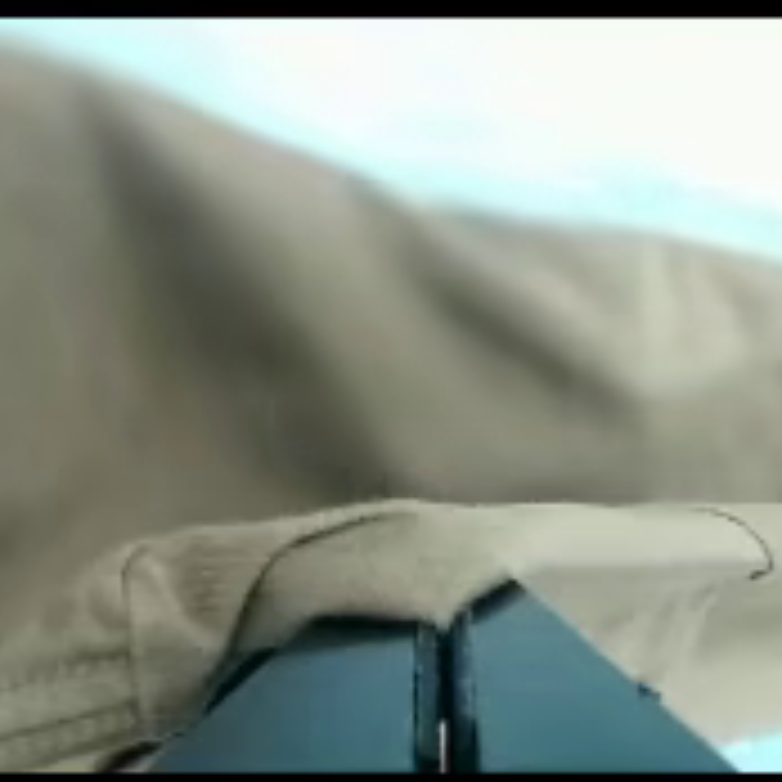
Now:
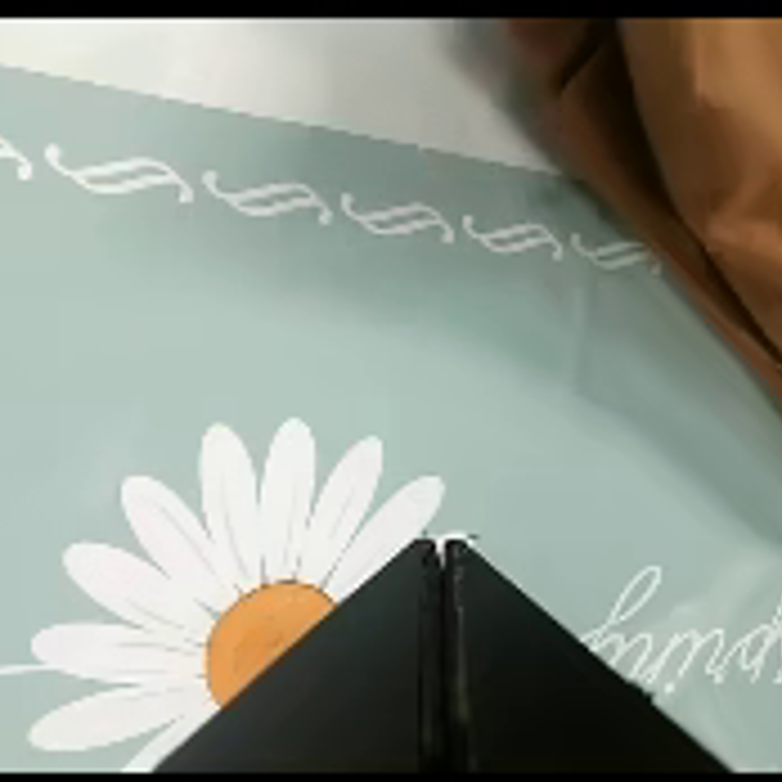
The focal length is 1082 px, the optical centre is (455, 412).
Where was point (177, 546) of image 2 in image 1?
out of view
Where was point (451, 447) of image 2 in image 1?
out of view
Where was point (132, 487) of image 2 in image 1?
out of view
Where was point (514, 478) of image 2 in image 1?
out of view
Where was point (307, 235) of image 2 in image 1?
out of view
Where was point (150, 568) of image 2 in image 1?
out of view
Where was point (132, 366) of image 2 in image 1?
out of view
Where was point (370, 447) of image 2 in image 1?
out of view
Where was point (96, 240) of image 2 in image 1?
out of view
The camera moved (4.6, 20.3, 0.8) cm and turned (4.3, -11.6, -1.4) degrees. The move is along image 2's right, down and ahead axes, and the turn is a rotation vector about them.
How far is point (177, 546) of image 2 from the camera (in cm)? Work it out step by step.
Match in image 1: out of view, so can't triangulate
Depth by eye ≈ 25.8 cm
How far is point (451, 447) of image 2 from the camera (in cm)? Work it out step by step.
Match in image 1: out of view, so can't triangulate
Depth by eye ≈ 29.0 cm
